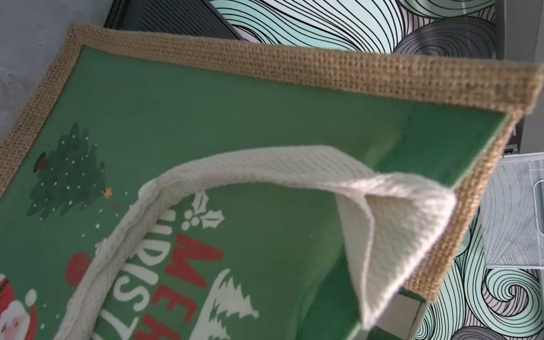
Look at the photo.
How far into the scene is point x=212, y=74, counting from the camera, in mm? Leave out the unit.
155
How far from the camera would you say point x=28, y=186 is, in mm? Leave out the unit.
202
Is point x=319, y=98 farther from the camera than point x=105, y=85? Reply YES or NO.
NO.
